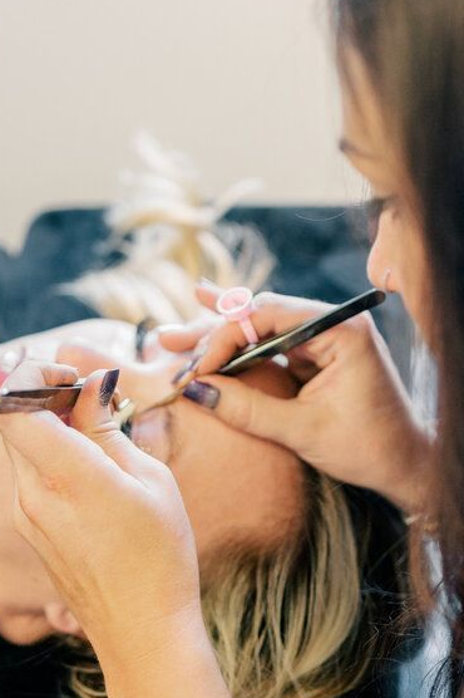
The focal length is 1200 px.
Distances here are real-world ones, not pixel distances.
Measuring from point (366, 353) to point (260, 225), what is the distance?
577mm

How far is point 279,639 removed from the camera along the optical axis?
1.11 metres

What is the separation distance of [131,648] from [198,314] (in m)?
0.61

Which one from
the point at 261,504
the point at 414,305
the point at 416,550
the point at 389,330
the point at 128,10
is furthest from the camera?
the point at 128,10

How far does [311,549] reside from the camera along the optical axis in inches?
44.7

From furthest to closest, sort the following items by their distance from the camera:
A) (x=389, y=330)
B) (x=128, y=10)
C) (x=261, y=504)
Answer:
(x=128, y=10)
(x=389, y=330)
(x=261, y=504)

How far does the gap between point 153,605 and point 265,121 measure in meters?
1.16

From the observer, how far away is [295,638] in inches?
43.7

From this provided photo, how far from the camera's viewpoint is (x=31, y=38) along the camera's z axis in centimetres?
180

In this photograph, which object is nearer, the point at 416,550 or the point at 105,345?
the point at 416,550

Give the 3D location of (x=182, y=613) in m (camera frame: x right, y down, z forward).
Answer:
(-0.03, 0.17, 0.79)

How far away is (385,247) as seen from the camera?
802 millimetres

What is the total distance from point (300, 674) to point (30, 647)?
29 cm

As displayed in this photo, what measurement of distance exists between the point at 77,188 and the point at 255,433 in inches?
37.8

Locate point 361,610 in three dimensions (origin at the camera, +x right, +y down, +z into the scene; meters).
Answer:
(0.12, 0.25, 1.13)

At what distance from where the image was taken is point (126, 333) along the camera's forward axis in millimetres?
1188

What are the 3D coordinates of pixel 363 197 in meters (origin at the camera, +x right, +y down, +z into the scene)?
(0.11, -0.13, 1.01)

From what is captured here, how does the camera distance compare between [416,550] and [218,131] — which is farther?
[218,131]

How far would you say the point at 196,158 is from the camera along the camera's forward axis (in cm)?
187

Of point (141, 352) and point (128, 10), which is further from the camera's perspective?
point (128, 10)

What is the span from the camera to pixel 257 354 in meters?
0.96

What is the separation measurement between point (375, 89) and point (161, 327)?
56cm

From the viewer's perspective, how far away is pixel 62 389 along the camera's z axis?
86 cm
